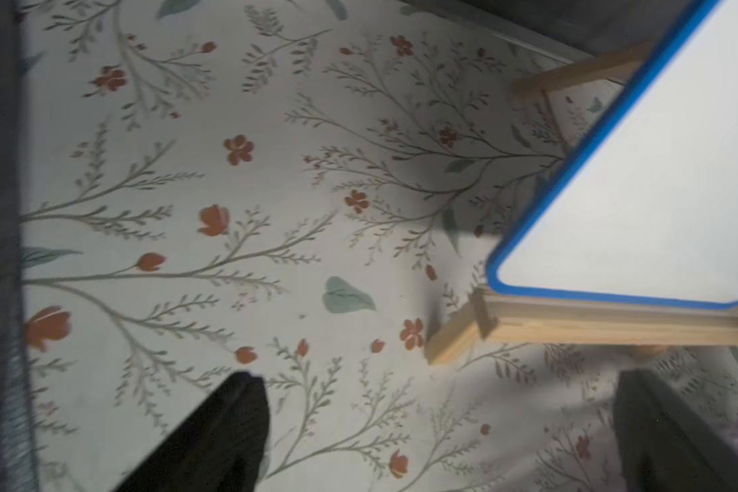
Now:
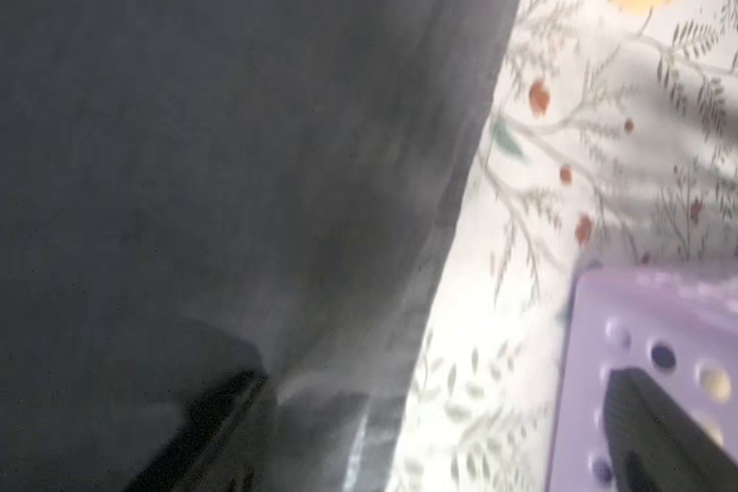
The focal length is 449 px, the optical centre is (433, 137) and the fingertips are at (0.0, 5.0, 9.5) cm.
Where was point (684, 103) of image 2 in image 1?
[533, 374]
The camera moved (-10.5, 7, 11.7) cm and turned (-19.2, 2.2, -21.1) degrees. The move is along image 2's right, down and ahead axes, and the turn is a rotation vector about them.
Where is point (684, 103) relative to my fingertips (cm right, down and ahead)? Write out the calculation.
In image 1: (533, 374)
Lens distortion: small
Corrected for the turn = (533, 374) rotated by (19.2, -2.2, 21.1) degrees = (450, 221)
Parallax in x = 450 - 684 = -234 px
Pixels from centre = 450 - 433 = 17 px
Depth = (focal length * move right - pixels from centre * move ahead) / parallax = (449 * (-10.5) - 17 * 11.7) / (-234) = (-4714.5 - 198.9) / (-234) = -4913.4 / (-234) = 21.0 cm
Right of the camera = (x - centre x) * depth / focal length = (684 - 433) * 21.0 / 449 = 11.7 cm
Down from the camera = (y - centre y) * depth / focal length = (103 - 137) * 21.0 / 449 = -1.6 cm
Offset = (right, down, depth) - fingertips = (11.7, -1.6, 21.0) - (0.0, 5.0, 9.5) = (11.7, -6.6, 11.5) cm
Would the fingertips close on that exact spot? no
